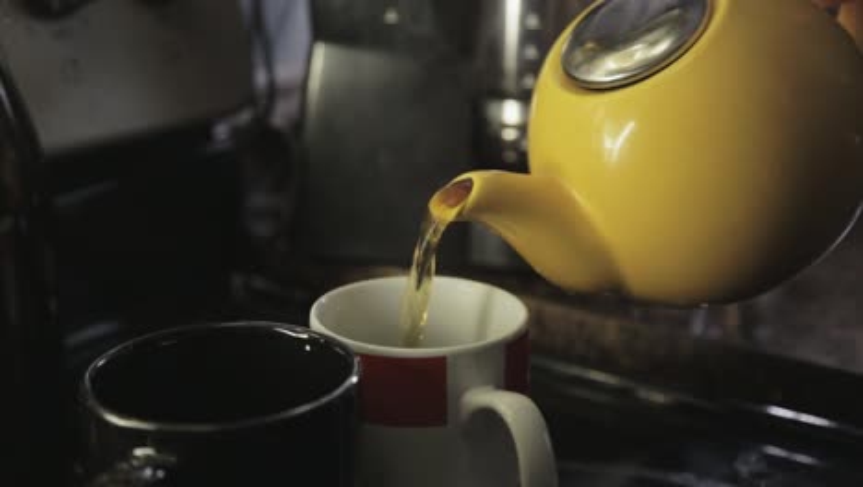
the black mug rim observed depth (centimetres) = 47
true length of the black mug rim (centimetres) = 9
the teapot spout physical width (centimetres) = 3
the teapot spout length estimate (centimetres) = 7
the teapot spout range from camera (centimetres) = 58
